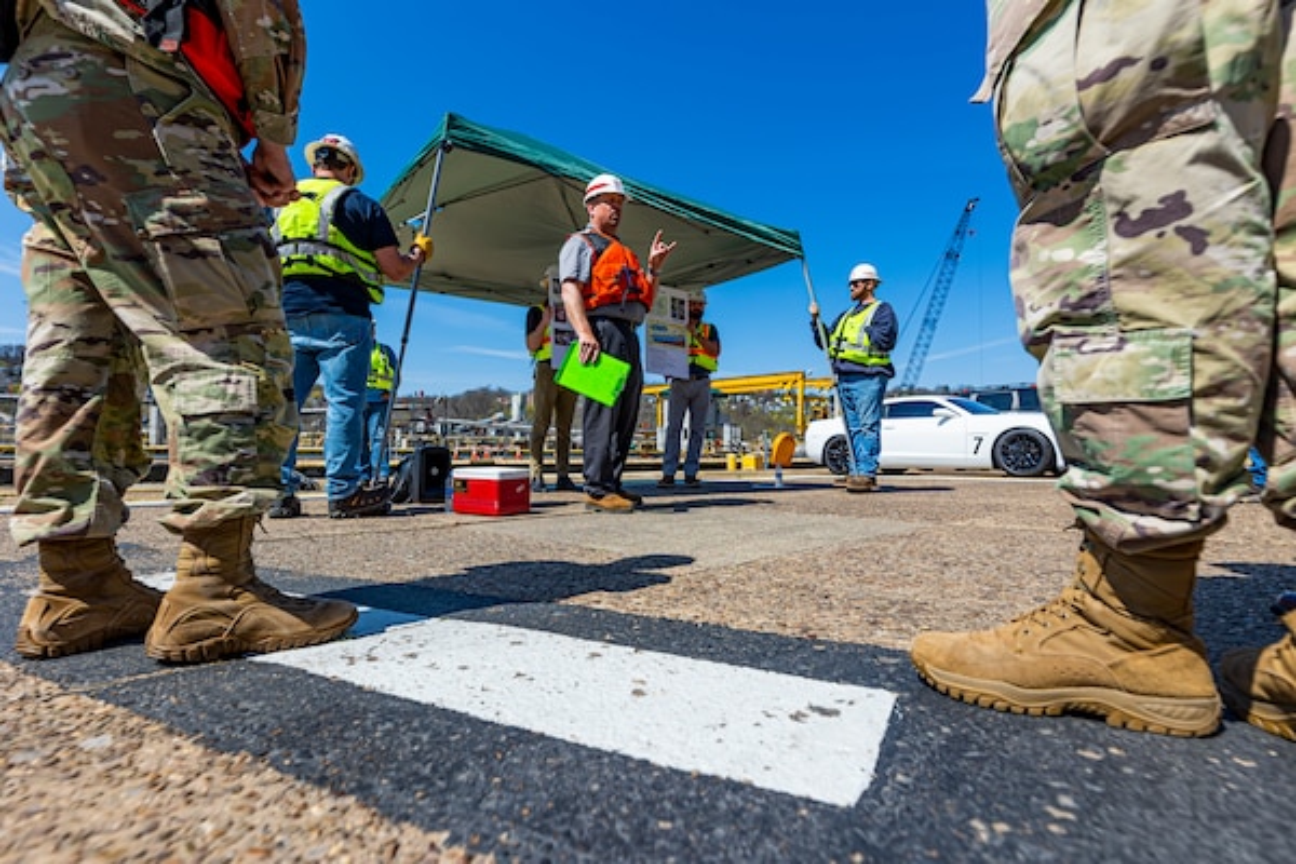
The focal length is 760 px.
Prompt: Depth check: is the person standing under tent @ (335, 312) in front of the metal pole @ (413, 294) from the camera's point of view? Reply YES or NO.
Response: YES

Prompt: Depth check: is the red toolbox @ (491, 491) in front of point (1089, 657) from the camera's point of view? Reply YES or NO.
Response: NO

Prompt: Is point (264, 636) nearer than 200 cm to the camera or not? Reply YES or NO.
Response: YES

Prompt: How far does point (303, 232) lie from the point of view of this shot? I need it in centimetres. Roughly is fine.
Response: Roughly 310 cm.

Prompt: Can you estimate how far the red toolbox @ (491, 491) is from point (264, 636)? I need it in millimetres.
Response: ~1936 mm

